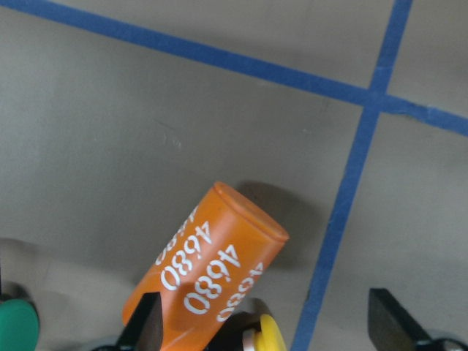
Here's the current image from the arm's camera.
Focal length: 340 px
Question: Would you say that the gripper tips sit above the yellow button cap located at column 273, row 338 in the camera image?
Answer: yes

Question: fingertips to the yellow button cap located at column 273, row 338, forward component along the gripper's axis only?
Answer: 14 millimetres

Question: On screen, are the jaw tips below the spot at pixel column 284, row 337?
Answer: no

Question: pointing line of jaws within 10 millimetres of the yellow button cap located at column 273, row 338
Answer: no

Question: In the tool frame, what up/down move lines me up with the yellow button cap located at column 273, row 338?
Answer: 29 millimetres down

